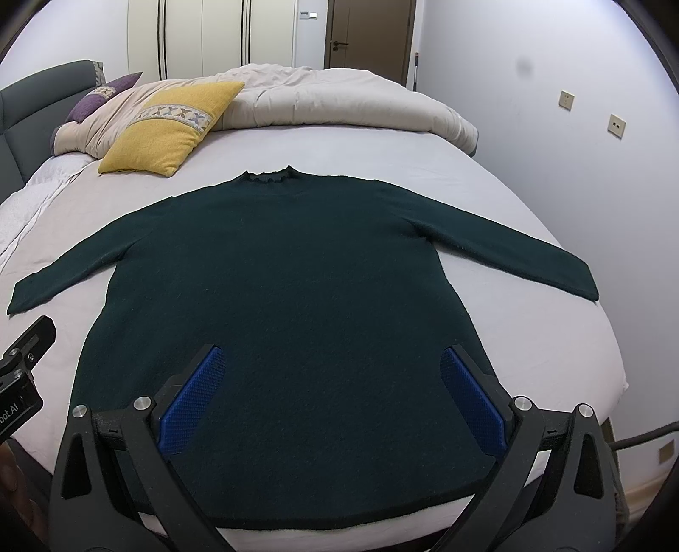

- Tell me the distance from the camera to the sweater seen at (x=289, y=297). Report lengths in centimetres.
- Close to 29.2 cm.
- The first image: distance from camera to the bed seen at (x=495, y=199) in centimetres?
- The camera is 51.0 cm from the bed seen at (x=495, y=199).
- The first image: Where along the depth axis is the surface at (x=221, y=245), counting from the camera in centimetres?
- 34.8 cm, roughly.
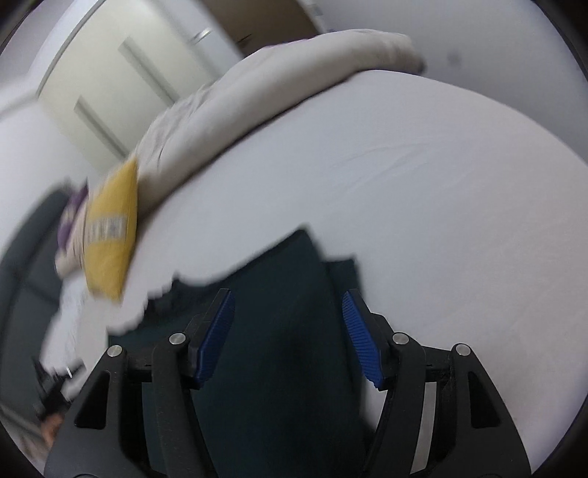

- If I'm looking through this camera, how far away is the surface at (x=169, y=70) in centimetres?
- Roughly 134.2 cm from the viewpoint.
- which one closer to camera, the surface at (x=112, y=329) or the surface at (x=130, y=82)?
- The surface at (x=112, y=329), it seems.
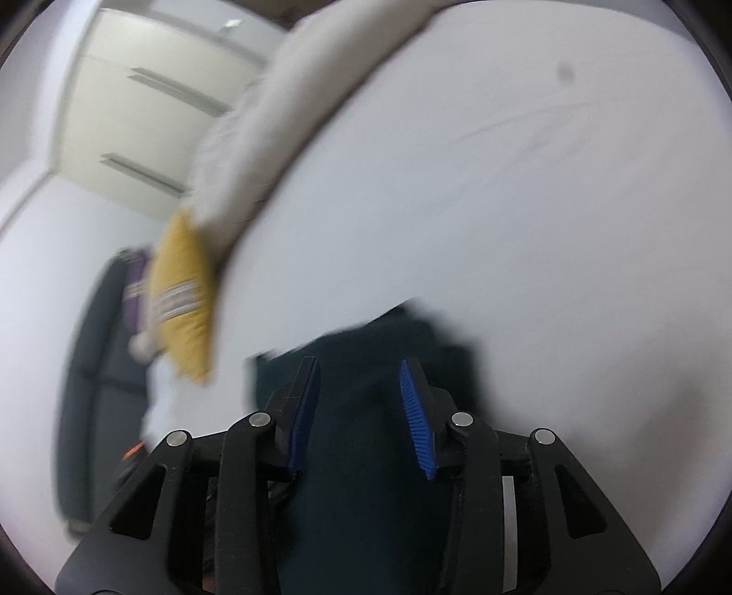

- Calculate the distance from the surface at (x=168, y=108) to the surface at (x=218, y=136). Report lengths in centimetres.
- The distance is about 145.5 cm.
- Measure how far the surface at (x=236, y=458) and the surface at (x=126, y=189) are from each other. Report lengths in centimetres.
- I get 276.7 cm.
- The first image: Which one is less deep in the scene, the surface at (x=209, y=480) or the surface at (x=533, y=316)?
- It's the surface at (x=209, y=480).
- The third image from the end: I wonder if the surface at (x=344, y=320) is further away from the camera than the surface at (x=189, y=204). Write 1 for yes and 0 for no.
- 0
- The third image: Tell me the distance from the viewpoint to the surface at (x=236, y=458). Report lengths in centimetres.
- The surface at (x=236, y=458) sits about 5.8 cm away.
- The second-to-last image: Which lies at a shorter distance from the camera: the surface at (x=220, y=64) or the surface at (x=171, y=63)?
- Should be the surface at (x=171, y=63).
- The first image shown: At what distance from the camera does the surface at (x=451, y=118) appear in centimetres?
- Maybe 78.1 cm.
